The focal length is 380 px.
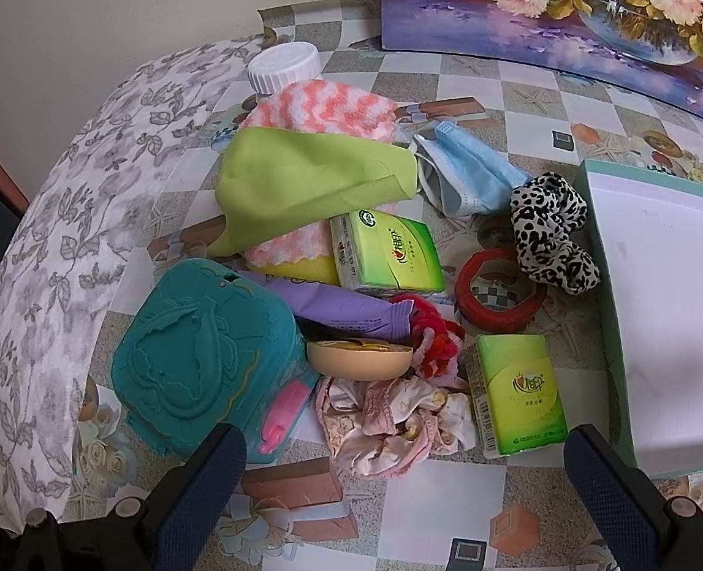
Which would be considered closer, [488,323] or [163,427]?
[163,427]

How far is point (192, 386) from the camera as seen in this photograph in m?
0.138

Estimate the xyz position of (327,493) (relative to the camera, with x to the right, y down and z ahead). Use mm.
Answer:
(-17, 116, 189)

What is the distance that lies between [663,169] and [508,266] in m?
0.223

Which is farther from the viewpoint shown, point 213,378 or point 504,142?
point 504,142

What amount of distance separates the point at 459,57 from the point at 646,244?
30.0 centimetres

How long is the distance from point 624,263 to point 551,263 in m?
0.084

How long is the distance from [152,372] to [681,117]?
56.9 cm

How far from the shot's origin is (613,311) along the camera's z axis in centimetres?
18.2

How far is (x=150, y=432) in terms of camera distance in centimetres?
13.9

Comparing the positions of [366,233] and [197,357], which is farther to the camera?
[366,233]

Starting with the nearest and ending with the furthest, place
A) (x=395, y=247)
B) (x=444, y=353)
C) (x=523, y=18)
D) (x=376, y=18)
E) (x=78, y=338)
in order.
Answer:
(x=444, y=353)
(x=395, y=247)
(x=78, y=338)
(x=523, y=18)
(x=376, y=18)

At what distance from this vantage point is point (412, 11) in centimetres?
34.9

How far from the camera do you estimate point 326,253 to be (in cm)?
22.2

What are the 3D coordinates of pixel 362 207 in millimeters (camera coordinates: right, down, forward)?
(5, -42, 202)

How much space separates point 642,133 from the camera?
286mm

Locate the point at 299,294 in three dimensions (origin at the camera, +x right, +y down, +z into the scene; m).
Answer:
(-0.026, 0.005, 0.188)

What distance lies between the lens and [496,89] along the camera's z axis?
13.10 inches

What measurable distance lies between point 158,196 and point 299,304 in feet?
0.786

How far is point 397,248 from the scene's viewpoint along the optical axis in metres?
0.206

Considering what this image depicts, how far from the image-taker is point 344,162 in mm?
219

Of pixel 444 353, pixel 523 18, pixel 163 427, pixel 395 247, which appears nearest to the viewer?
pixel 163 427

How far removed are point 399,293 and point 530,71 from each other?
342 mm
